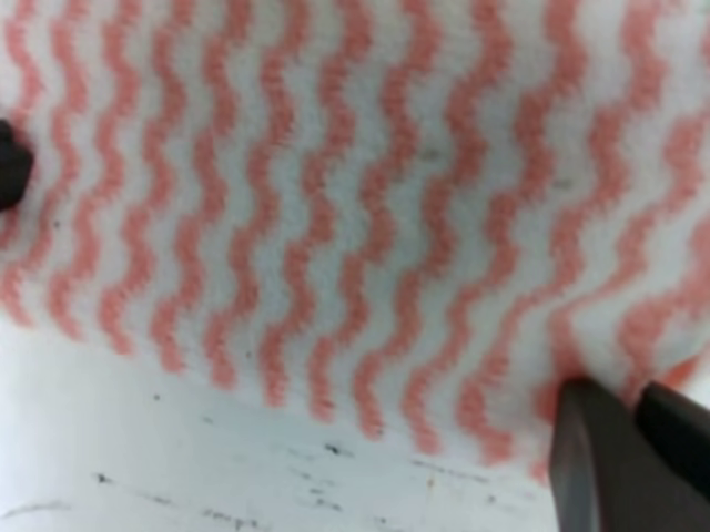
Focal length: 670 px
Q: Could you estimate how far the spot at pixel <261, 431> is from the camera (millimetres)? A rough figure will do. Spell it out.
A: One hundred seventy-nine millimetres.
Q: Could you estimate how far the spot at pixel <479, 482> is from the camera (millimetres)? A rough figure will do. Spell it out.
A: One hundred sixty-five millimetres.
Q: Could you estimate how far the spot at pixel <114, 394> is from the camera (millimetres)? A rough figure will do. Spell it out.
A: One hundred ninety millimetres.
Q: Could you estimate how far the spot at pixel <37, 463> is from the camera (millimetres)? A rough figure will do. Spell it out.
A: Two hundred millimetres.
